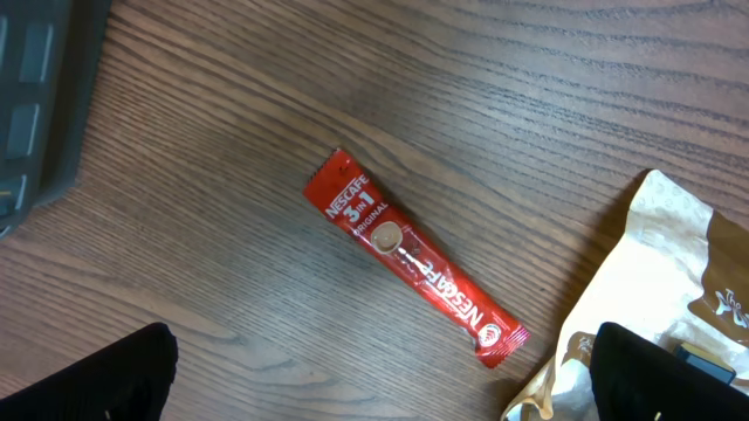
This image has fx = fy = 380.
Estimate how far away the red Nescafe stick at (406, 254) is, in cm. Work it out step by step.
Physical span ≈ 15.6 cm
Opposite edges: (319, 168), (508, 355)
Apparent span = √((508 - 319)² + (355 - 168)²) = 266 px
Distance from the camera = focal length × physical span / apparent span = 380 × 15.6 / 266 = 22.3 cm
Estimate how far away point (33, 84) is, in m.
0.164
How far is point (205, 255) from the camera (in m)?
0.237
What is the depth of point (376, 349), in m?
0.245
